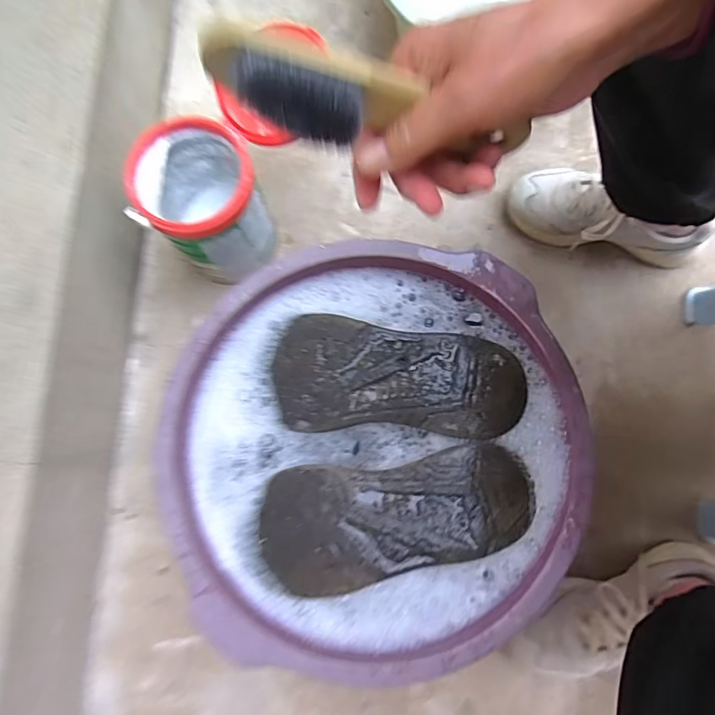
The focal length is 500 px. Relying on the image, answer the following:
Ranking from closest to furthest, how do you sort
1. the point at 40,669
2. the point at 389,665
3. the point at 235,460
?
1. the point at 389,665
2. the point at 235,460
3. the point at 40,669

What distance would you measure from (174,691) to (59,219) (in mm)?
556

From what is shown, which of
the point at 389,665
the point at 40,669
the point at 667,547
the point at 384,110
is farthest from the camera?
the point at 667,547

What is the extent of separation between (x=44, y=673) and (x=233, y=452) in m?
0.344

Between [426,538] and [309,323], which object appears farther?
[309,323]

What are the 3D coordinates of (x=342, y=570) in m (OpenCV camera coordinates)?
(-0.013, 0.179, 0.422)

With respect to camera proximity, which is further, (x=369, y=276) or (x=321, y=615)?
(x=369, y=276)

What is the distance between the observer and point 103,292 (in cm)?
58.9

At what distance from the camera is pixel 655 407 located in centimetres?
63.8

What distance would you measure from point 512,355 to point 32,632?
55.4 centimetres

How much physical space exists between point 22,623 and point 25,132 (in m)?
0.519

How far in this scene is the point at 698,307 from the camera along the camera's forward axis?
0.631m

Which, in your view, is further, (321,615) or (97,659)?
(97,659)

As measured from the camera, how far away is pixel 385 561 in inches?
16.32

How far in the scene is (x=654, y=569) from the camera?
1.805 feet

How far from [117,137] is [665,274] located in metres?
0.709

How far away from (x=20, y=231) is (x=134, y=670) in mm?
517

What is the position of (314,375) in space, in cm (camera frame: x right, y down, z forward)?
(-3.9, 1.6, 45.3)

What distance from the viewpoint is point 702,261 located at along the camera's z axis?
678mm

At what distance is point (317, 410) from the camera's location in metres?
0.449

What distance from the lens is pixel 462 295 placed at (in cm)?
46.8

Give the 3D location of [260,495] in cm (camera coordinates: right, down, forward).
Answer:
(-8.6, 12.3, 44.7)

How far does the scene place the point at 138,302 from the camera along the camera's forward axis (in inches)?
26.86
